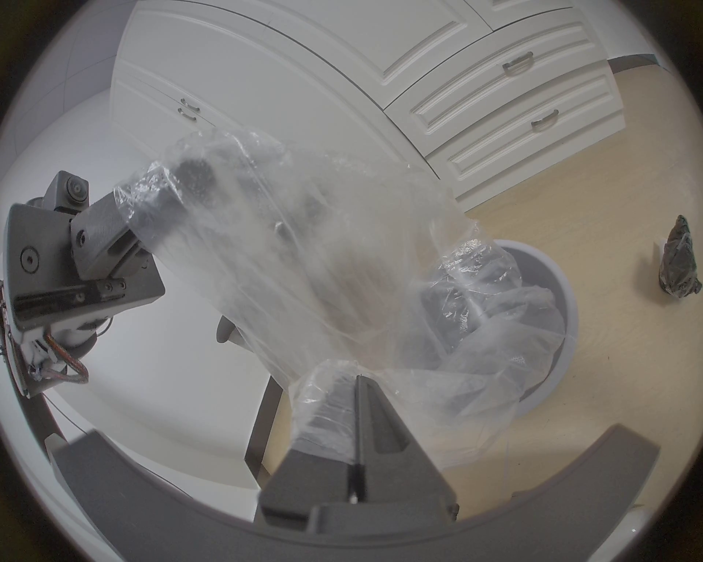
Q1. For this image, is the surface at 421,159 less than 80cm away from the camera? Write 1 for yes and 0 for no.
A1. 1

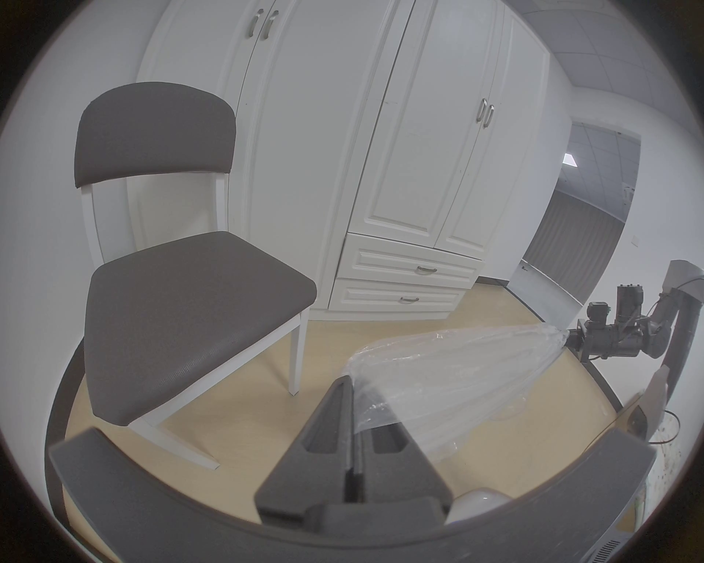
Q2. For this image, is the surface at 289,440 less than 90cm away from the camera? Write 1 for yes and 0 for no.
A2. 1

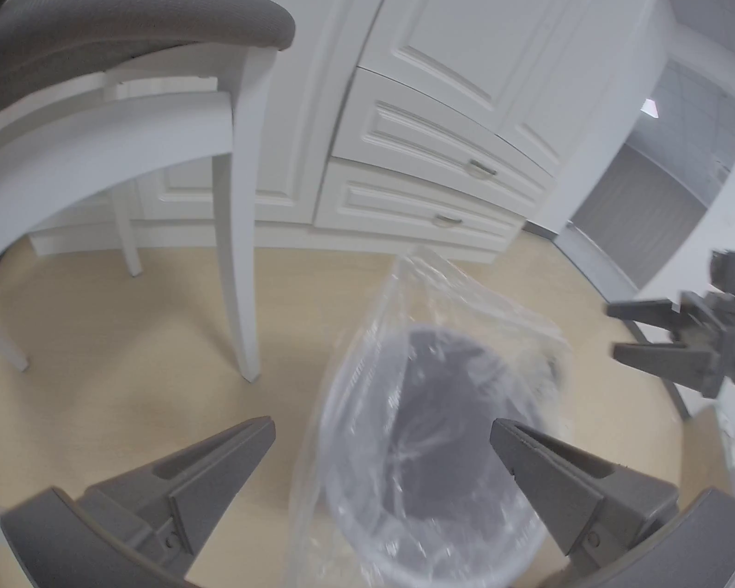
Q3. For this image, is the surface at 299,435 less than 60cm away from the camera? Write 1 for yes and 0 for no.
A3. 1

